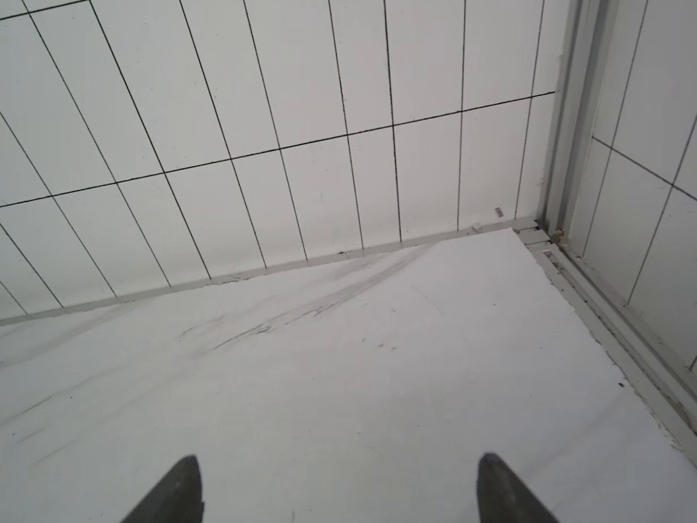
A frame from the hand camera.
Camera distance of the spot at [223, 472]? Measure in cm. Tell me briefly. 29.6 centimeters.
Tell me the distance between the spot at [679, 363] and the bare table at [341, 358]. Measure in cm. Tell me briefly. I'd say 27.7 centimeters.
Is the spot at [506, 423] set back farther from the camera than the spot at [417, 359]? (Y/N) N
Give me the range from the camera to the bare table at [341, 358]. Measure in cm. Tell me briefly. About 36.2 centimeters.
i need the depth for the spot at [164, 319]
Measure in cm. Tell me briefly. 44.6 centimeters or so.
Find the distance between the spot at [679, 363] and the camera. Measure in cm. Tell me briefly. Estimated at 31.1 centimeters.
Please tell me the depth of the spot at [670, 164] as seen from the camera. Measure in cm. Tell me briefly. I'd estimate 31.8 centimeters.
